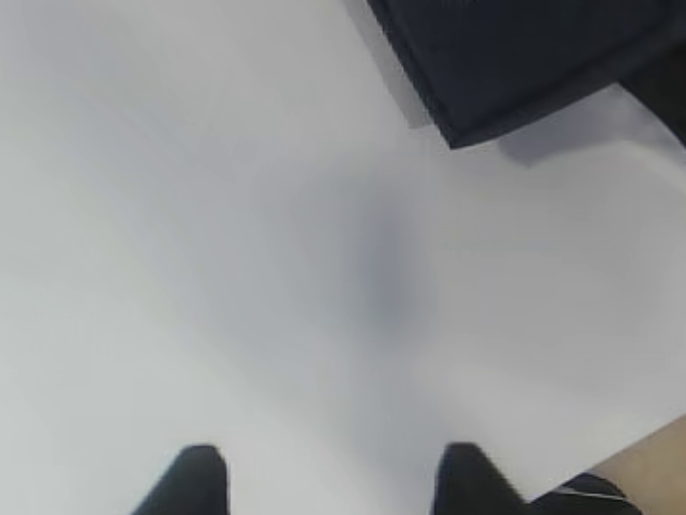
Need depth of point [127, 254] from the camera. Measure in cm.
Around 41.7 centimeters.
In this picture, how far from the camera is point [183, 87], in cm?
43.0 centimeters.
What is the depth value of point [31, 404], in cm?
Close to 40.2 centimeters.
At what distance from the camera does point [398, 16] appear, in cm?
It's roughly 39.0 centimeters from the lens.
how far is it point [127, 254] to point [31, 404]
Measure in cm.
I get 7.6 centimeters.
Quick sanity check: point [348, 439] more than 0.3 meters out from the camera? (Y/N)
Y.
